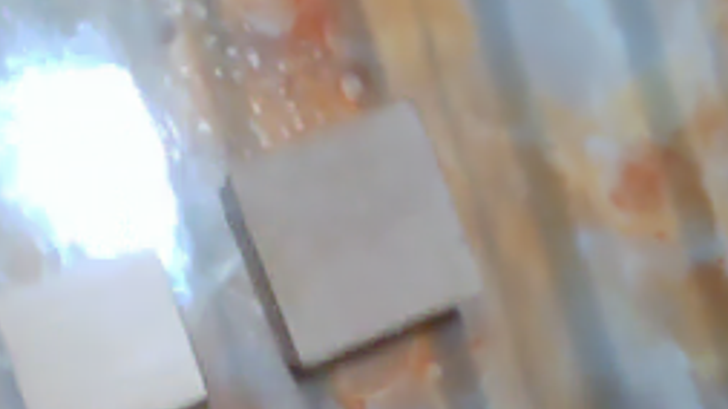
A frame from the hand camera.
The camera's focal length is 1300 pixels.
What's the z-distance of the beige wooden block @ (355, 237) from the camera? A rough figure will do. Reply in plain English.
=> Roughly 36 cm.
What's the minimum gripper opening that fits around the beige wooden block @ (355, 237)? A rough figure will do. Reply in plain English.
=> 6 cm
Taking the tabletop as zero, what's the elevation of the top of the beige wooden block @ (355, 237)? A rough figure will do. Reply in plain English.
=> Its top is 6 cm up.
